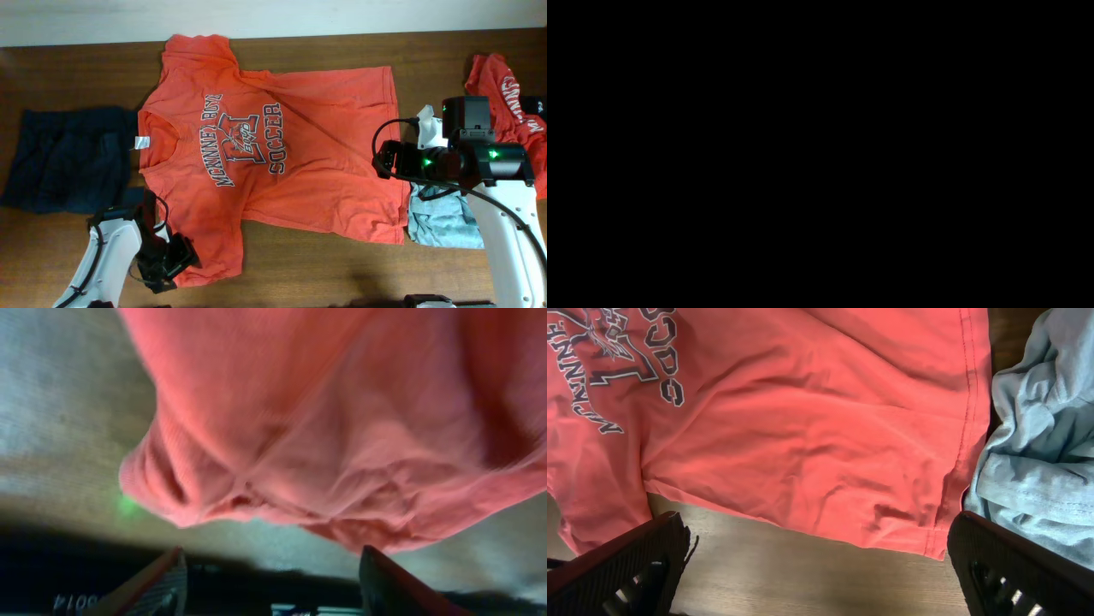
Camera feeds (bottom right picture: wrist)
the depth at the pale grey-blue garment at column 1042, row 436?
21.5 cm

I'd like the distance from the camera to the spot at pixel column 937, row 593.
28.8 cm

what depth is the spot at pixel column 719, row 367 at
30.5 cm

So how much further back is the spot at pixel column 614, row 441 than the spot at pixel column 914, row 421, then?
11.8 cm

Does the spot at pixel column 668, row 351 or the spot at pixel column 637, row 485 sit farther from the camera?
the spot at pixel column 637, row 485

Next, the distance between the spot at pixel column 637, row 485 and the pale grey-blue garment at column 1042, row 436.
45.4 cm

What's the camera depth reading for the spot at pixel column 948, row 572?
28.0 cm

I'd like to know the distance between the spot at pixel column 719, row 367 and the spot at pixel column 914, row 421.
21.4 cm

